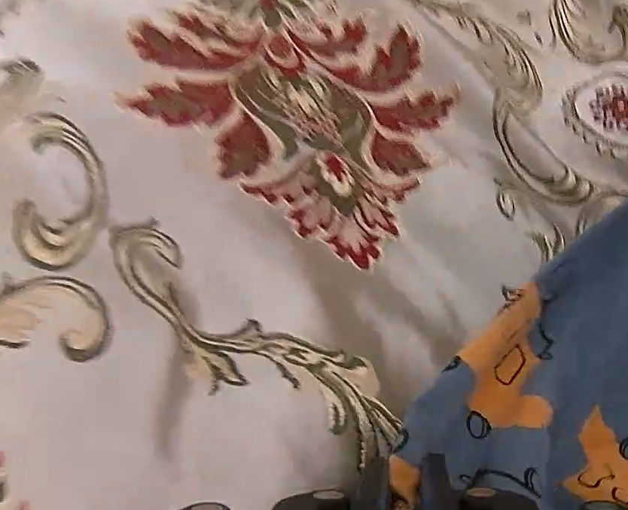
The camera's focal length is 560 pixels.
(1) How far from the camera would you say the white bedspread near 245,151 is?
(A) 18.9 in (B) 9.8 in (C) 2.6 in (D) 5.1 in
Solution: (B) 9.8 in
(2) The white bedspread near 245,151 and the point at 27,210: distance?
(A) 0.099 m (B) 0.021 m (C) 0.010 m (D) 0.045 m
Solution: (A) 0.099 m
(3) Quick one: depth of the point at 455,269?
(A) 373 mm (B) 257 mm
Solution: (B) 257 mm
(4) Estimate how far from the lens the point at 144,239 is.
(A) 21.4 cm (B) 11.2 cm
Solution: (A) 21.4 cm
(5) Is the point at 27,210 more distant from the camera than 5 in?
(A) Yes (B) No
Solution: (A) Yes
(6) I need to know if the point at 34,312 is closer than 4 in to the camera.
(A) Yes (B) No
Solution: (B) No
